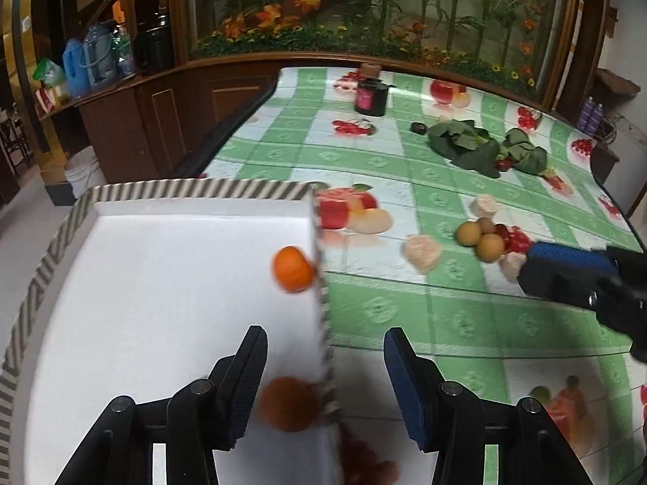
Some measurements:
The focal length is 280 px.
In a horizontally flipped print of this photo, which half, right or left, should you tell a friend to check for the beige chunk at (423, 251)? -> Left.
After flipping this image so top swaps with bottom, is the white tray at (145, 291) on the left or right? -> Left.
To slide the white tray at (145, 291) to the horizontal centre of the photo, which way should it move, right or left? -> Right.
